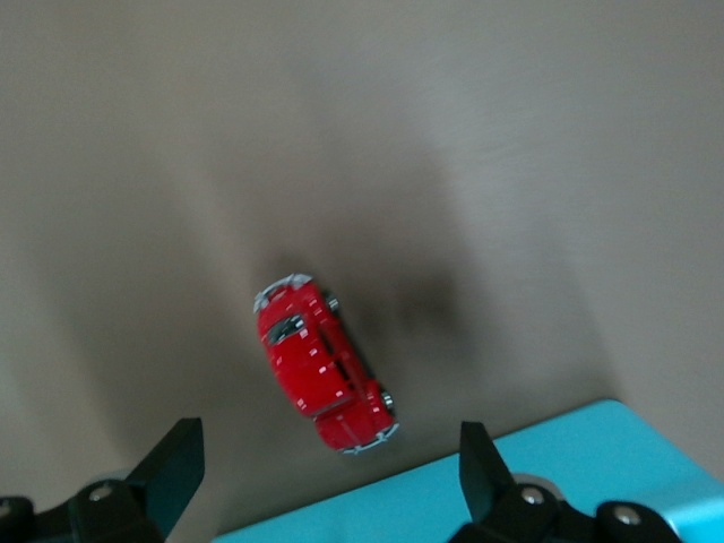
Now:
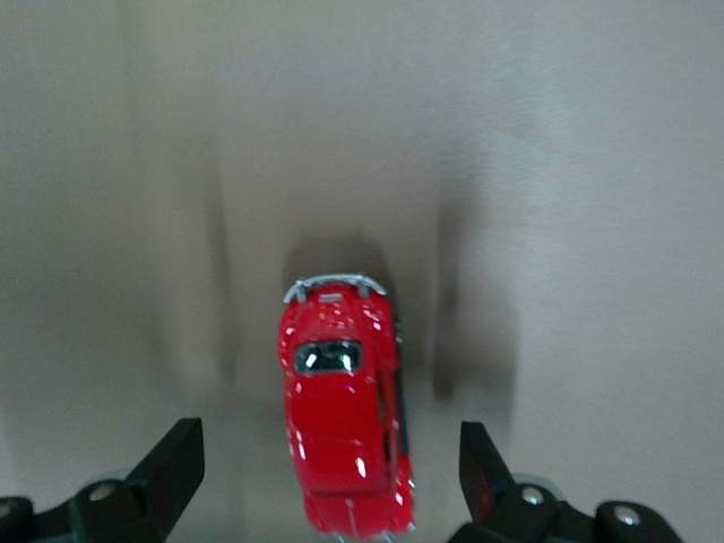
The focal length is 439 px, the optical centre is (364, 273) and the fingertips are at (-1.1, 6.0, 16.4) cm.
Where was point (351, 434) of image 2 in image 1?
[314, 371]
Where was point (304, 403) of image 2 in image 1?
[281, 361]
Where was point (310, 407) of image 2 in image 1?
[285, 363]
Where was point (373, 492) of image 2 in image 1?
[349, 405]
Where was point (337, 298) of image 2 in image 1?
[282, 294]
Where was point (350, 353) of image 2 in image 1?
[297, 323]
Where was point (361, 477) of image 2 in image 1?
[336, 397]
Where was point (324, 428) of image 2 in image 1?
[297, 373]
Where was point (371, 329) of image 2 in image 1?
[305, 305]
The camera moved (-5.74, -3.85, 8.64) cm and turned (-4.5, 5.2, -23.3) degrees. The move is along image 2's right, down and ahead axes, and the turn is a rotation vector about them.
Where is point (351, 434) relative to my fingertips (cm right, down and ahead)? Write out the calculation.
In image 1: (314, 371)
Lens distortion: small
With the camera's turn undone = (314, 371) rotated by (4.5, -5.2, 23.3) degrees = (247, 302)
Shift in y = 302 − 434 = -132 px
Pixels from centre = 302 − 273 = 29 px
Depth = (focal length × move down − pixels from centre × move ahead) / shift = (439 × (-3.85) − 29 × 8.64) / (-132) = (-1690.15 − 250.56) / (-132) = -1940.71 / (-132) = 14.7 cm
Right of the camera = (x − centre x) × depth / focal length = (351 − 364) × 14.7 / 439 = -0.4 cm
Down from the camera = (y − centre y) × depth / focal length = (434 − 273) × 14.7 / 439 = 5.4 cm
From the fingertips = (right, down, depth) − fingertips = (-0.4, 5.4, 14.7) − (-1.1, 6.0, 16.4) = (0.7, -0.6, -1.7) cm
Between the fingers? yes
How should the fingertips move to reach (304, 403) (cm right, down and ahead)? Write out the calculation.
In image 1: (281, 361)
Lens distortion: small
With the camera's turn undone = (281, 361) rotated by (4.5, -5.2, 23.3) degrees = (219, 280)
Shift in y = 280 − 403 = -123 px
Pixels from centre = 280 − 273 = 7 px
Depth = (focal length × move down − pixels from centre × move ahead) / shift = (439 × (-3.85) − 7 × 8.64) / (-123) = (-1690.15 − 60.48) / (-123) = -1750.63 / (-123) = 14.2 cm
Right of the camera = (x − centre x) × depth / focal length = (304 − 364) × 14.2 / 439 = -1.9 cm
Down from the camera = (y − centre y) × depth / focal length = (403 − 273) × 14.2 / 439 = 4.2 cm
From the fingertips = (right, down, depth) − fingertips = (-1.9, 4.2, 14.2) − (-1.1, 6.0, 16.4) = (-0.8, -1.8, -2.2) cm
Between the fingers? no
